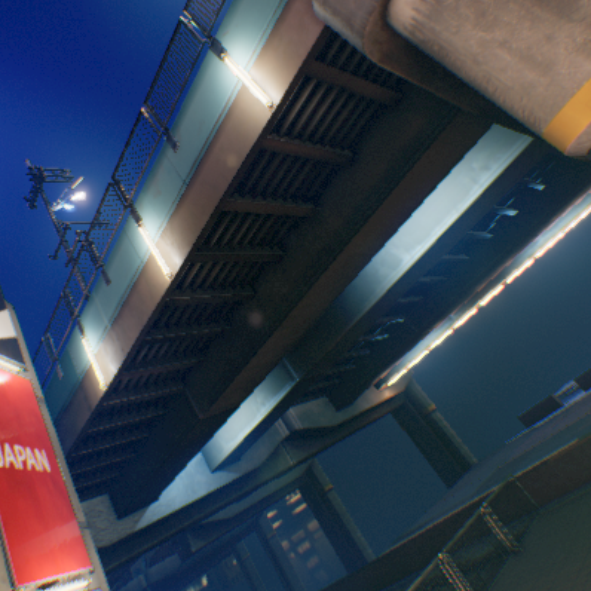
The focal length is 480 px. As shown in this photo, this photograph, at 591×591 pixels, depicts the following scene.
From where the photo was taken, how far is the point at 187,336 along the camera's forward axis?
47.9 ft

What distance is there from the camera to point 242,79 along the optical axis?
9134 millimetres

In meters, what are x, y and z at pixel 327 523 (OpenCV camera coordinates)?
(2.65, 21.31, 49.80)

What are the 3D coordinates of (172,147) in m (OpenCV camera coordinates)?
(-3.01, -3.64, 10.99)

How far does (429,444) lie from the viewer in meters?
41.6

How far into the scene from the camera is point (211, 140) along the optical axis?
10.2m

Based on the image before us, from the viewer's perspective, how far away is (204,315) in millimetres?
14758

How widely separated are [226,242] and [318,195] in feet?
9.24

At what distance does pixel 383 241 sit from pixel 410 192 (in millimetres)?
2024

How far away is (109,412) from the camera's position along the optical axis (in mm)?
16935

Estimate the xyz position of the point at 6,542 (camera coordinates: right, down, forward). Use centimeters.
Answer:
(-459, 385, 765)

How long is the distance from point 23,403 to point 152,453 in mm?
10127

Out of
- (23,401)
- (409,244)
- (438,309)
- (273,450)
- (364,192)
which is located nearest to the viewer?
(23,401)

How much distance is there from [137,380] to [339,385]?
20051 mm

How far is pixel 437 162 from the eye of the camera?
38.2 feet

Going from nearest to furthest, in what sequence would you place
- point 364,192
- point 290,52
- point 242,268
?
point 290,52
point 364,192
point 242,268

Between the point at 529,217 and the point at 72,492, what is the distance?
23.5 meters

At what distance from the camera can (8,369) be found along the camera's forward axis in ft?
34.6

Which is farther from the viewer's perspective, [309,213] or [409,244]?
[409,244]

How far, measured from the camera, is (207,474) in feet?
85.1

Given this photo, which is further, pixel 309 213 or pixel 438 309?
pixel 438 309

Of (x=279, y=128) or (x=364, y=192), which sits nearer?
(x=279, y=128)

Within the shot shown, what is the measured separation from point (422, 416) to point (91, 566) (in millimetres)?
35541
